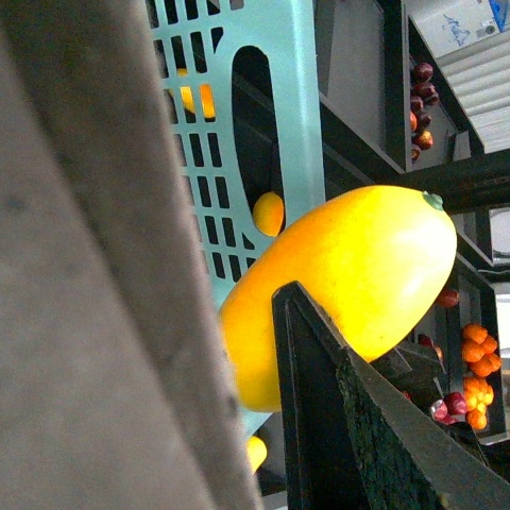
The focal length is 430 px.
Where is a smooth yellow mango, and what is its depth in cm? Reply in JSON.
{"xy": [372, 254], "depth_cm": 11.2}
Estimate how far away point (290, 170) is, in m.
0.214
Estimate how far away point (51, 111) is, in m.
0.074
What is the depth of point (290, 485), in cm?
9.2
